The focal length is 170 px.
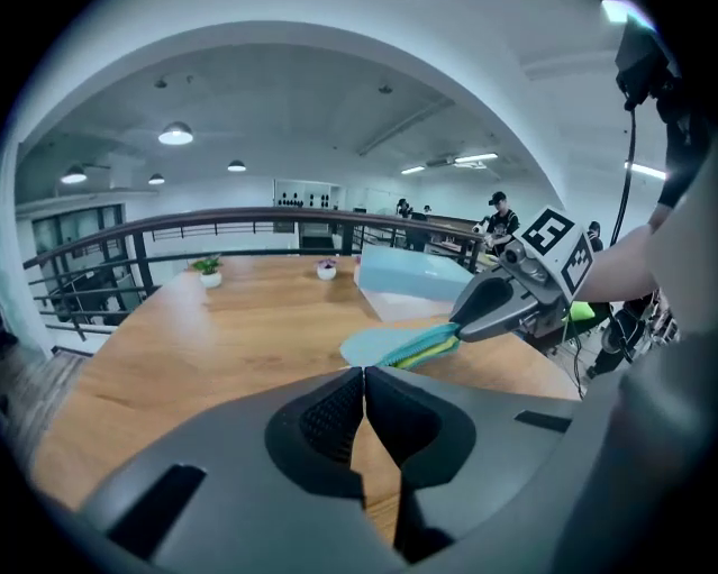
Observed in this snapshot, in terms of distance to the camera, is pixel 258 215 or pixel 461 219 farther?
pixel 461 219

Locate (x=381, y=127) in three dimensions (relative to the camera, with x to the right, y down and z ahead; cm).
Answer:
(57.0, -406.1, 333.1)

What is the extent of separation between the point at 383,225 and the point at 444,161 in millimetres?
4623

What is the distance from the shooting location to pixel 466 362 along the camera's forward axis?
0.278 metres

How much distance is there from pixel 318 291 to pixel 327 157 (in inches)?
244.08

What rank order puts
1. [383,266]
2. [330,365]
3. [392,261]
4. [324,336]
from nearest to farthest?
[330,365] < [324,336] < [383,266] < [392,261]

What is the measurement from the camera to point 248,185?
464.3 cm

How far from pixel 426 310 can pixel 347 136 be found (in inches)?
230.47

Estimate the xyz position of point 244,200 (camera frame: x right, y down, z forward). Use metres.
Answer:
(-3.981, -2.999, 4.854)

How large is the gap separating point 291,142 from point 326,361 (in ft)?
20.577

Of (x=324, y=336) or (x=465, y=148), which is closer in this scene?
(x=324, y=336)

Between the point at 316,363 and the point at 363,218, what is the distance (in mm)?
860

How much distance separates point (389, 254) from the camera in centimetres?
47.5

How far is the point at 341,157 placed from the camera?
16.174ft

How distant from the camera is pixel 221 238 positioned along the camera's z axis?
4.893 metres

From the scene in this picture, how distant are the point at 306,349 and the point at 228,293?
30.7cm

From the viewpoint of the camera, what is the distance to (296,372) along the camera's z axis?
23.3 cm

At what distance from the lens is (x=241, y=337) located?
273mm

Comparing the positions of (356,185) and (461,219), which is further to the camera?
(356,185)

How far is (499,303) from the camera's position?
0.201 meters

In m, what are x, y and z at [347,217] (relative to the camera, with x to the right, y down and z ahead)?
(-0.062, -0.387, 0.899)

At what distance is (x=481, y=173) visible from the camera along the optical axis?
12.692 feet

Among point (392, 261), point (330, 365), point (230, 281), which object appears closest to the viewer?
point (330, 365)
